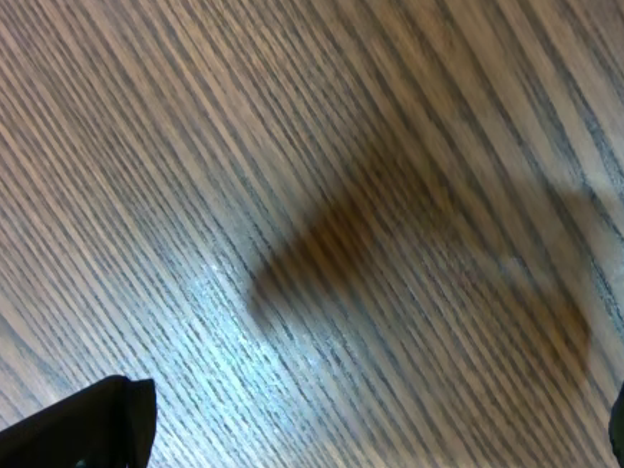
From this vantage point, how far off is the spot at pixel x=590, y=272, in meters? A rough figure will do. 0.10m
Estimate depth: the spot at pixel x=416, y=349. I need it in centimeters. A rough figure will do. 11cm
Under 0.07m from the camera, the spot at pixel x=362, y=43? no
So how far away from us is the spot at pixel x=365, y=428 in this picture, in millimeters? 123mm
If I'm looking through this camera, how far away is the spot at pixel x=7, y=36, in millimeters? 126mm
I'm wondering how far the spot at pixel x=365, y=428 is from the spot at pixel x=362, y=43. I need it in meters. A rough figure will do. 0.10m
